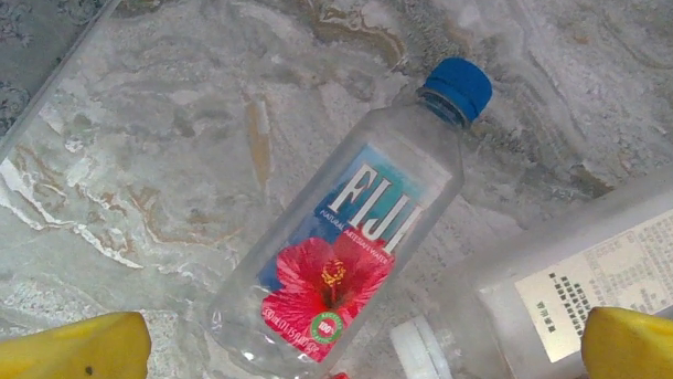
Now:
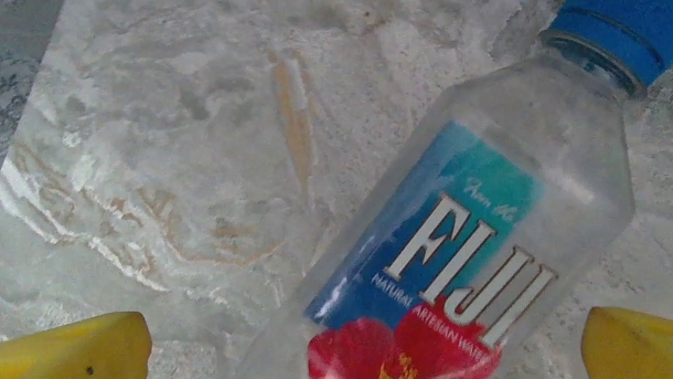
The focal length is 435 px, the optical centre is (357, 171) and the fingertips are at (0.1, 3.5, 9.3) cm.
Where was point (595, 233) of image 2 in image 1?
[444, 189]
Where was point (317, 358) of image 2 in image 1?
[282, 264]
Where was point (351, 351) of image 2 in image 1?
[305, 258]
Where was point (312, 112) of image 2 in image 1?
[272, 136]
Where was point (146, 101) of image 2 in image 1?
[145, 121]
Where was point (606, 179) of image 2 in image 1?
[449, 162]
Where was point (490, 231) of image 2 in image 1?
[389, 183]
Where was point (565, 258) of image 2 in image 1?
[428, 199]
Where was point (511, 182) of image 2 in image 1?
[400, 157]
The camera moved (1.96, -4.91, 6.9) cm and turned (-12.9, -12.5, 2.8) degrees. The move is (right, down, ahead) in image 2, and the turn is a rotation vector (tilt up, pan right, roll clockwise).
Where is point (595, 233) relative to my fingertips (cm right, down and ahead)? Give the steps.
Match in image 1: (444, 189)
Lens distortion: small
With the camera's turn undone = (444, 189) rotated by (12.9, 12.5, -2.8) degrees = (550, 80)
Parallax in y = 80 - 233 = -153 px
Pixels from centre = 80 - 171 = -91 px
Depth = (focal length * move down - pixels from centre * move ahead) / parallax = (435 * (-4.91) - (-91) * 6.9) / (-153) = (-2135.85 - (-627.9)) / (-153) = -1507.95 / (-153) = 9.9 cm
Right of the camera = (x - centre x) * depth / focal length = (595 - 357) * 9.9 / 435 = 5.4 cm
Down from the camera = (y - centre y) * depth / focal length = (233 - 171) * 9.9 / 435 = 1.4 cm
Offset = (right, down, depth) - fingertips = (5.4, 1.4, 9.9) - (0.1, 3.5, 9.3) = (5.3, -2.1, 0.6) cm
Between the fingers? no
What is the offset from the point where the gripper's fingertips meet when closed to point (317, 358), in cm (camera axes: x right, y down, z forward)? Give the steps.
Match in image 1: (282, 264)
Lens distortion: small
With the camera's turn undone = (282, 264) rotated by (12.9, 12.5, -2.8) degrees = (381, 165)
Parallax in y = 165 - 358 = -193 px
Pixels from centre = 165 - 171 = -6 px
Depth = (focal length * move down - pixels from centre * move ahead) / parallax = (435 * (-4.91) - (-6) * 6.9) / (-193) = (-2135.85 - (-41.4)) / (-193) = -2094.45 / (-193) = 10.9 cm
Right of the camera = (x - centre x) * depth / focal length = (317 - 357) * 10.9 / 435 = -1.0 cm
Down from the camera = (y - centre y) * depth / focal length = (358 - 171) * 10.9 / 435 = 4.7 cm
Offset = (right, down, depth) - fingertips = (-1.0, 4.7, 10.9) - (0.1, 3.5, 9.3) = (-1.1, 1.2, 1.6) cm
Between the fingers? maybe
